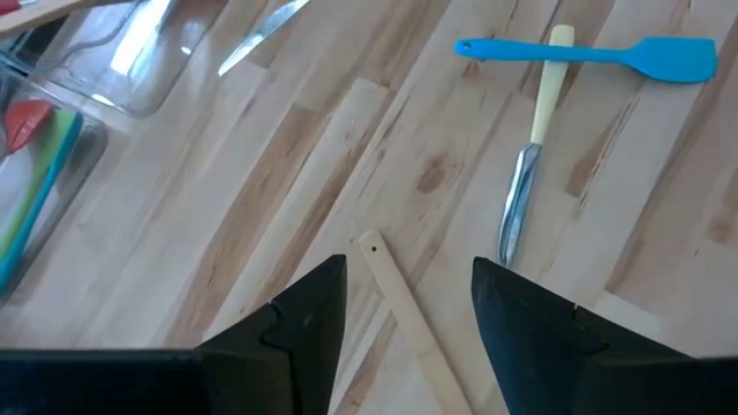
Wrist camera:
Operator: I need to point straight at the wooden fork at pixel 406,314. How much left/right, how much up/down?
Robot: 0.017m right / 0.127m down
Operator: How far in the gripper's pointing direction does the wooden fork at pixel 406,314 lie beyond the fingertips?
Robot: Approx. 0.159m
